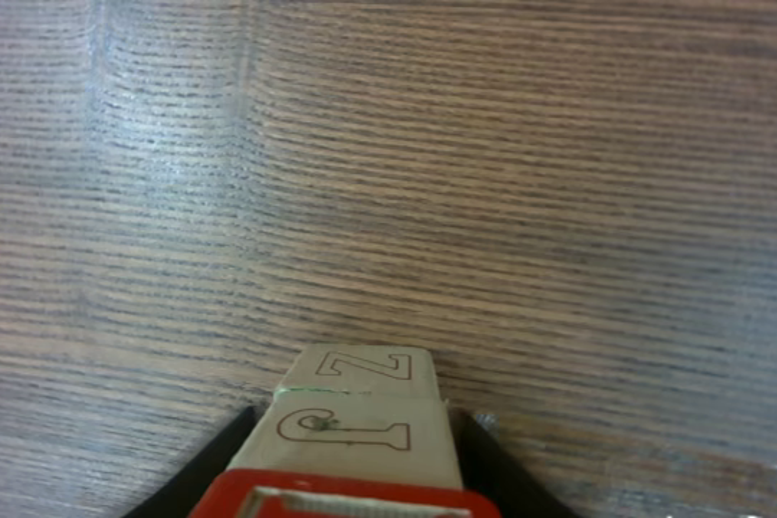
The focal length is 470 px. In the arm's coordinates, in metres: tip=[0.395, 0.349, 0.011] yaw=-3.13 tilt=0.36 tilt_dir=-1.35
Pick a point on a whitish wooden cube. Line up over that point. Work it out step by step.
Whitish wooden cube: pixel (369, 438)
Spot straight below the gripper: (363, 390)
Gap right in the image ≈ 0.004 m
Gap up in the image ≈ 0.010 m, after correcting for the viewing angle (in raw pixels, the point is below the landing spot)
Image right, in the arm's axes = (cos(yaw), sin(yaw)) = (cos(-3.13), sin(-3.13)) = (-1.000, -0.012)
Image up, in the arm's axes = (-sin(yaw), cos(yaw)) = (0.012, -1.000)
Move = gap right * image right + gap up * image up = 0.004 * (-1.000, -0.012) + 0.010 * (0.012, -1.000) = (-0.004, -0.010) m
Goal = tip + move = (0.395, 0.349) + (-0.004, -0.010) = (0.391, 0.339) m
Distance to move = sqrt((-0.004)^2 + (-0.010)^2) = 0.011 m
Lined up before the move (within 0.02 m)? 0.011 < 0.02, so yes
